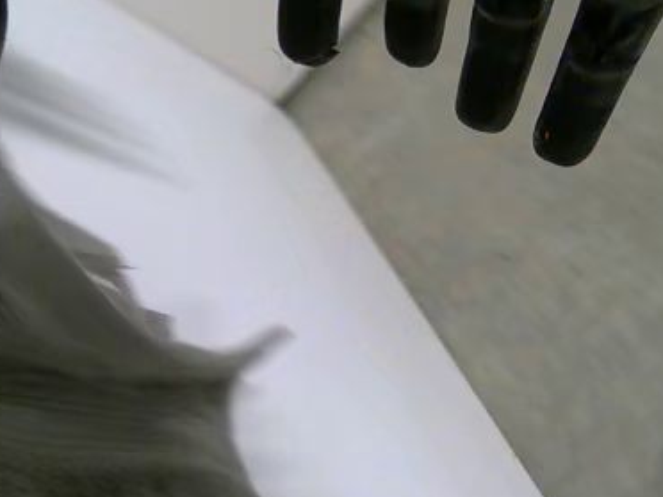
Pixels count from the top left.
**depth of point [302, 419]
Use cm.**
~41.2 centimetres

**please estimate depth for point [467, 355]
Use cm.**
~69.2 centimetres

**Which of point [325, 129] and point [638, 162] is at the front, depth-wise?**
point [638, 162]

